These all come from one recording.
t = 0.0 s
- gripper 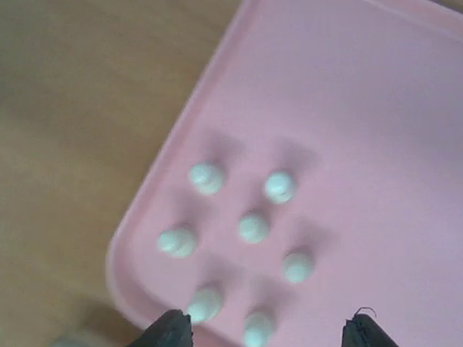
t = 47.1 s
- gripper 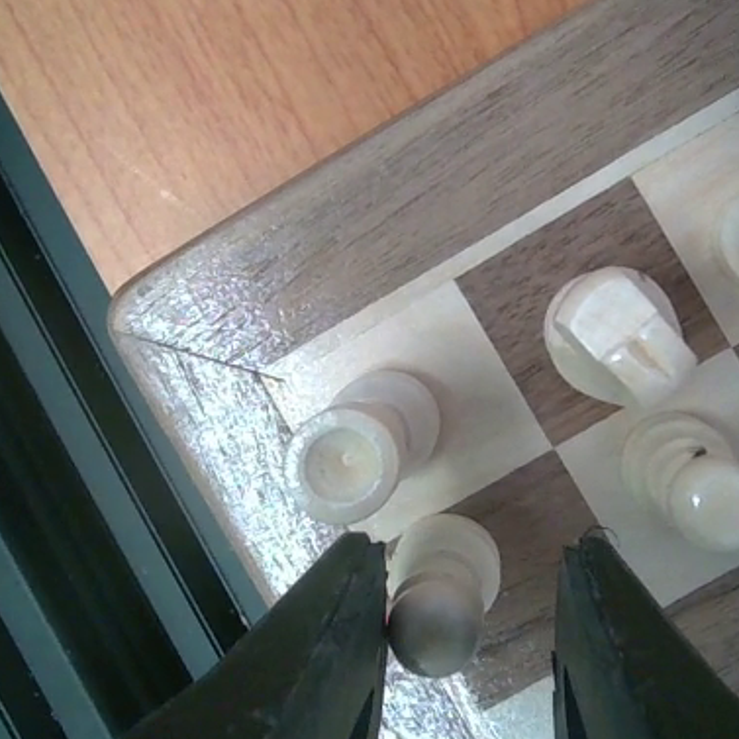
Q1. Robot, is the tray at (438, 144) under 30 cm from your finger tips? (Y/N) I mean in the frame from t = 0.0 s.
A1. Y

